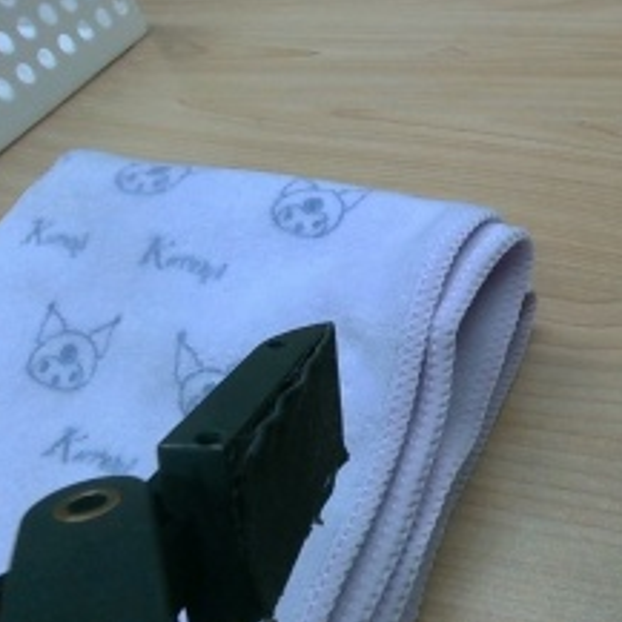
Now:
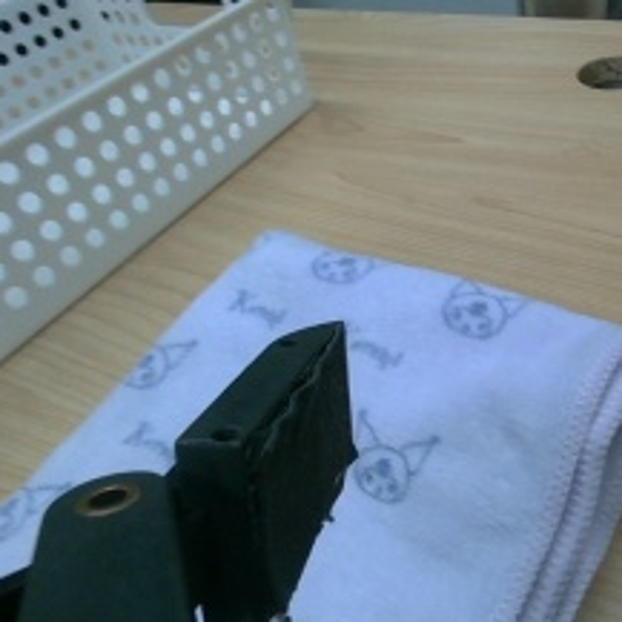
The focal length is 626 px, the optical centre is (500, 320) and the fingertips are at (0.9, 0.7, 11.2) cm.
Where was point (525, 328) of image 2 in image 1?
[366, 219]
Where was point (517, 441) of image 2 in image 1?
[356, 340]
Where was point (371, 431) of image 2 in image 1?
[192, 354]
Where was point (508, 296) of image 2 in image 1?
[347, 189]
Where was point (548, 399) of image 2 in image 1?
[388, 289]
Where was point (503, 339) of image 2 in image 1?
[340, 234]
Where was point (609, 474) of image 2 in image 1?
[464, 365]
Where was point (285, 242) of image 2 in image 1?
[86, 158]
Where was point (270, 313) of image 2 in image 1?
[72, 240]
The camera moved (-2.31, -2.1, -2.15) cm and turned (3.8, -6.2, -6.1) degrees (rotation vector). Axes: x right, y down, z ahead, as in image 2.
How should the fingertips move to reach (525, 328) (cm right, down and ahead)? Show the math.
In image 1: (366, 219)
Lens distortion: small
With the camera's turn undone = (366, 219) rotated by (-3.8, 6.2, 6.1) degrees = (445, 253)
Shift in x = 445 - 525 = -80 px
Pixels from centre = 445 - 500 = -55 px
Depth = (focal length * move right - pixels from centre * move ahead) / shift = (626 * (-2.31) - (-55) * (-2.15)) / (-80) = (-1446.06 - 118.25) / (-80) = -1564.31 / (-80) = 19.6 cm
Right of the camera = (x - centre x) * depth / focal length = (525 - 500) * 19.6 / 626 = 0.8 cm
Down from the camera = (y - centre y) * depth / focal length = (328 - 320) * 19.6 / 626 = 0.3 cm
Offset = (right, down, depth) - fingertips = (0.8, 0.3, 19.6) - (0.9, 0.7, 11.2) = (-0.1, -0.4, 8.4) cm
Would closing now pinch that exact spot? no
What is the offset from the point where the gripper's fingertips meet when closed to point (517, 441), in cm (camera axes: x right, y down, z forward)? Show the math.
In image 1: (356, 340)
Lens distortion: small
With the camera's turn undone = (356, 340) rotated by (-3.8, 6.2, 6.1) degrees = (422, 369)
Shift in x = 422 - 517 = -95 px
Pixels from centre = 422 - 500 = -78 px
Depth = (focal length * move right - pixels from centre * move ahead) / shift = (626 * (-2.31) - (-78) * (-2.15)) / (-95) = (-1446.06 - 167.7) / (-95) = -1613.76 / (-95) = 17.0 cm
Right of the camera = (x - centre x) * depth / focal length = (517 - 500) * 17.0 / 626 = 0.5 cm
Down from the camera = (y - centre y) * depth / focal length = (441 - 320) * 17.0 / 626 = 3.3 cm
Offset = (right, down, depth) - fingertips = (0.5, 3.3, 17.0) - (0.9, 0.7, 11.2) = (-0.4, 2.6, 5.8) cm
Would closing now pinch that exact spot? no
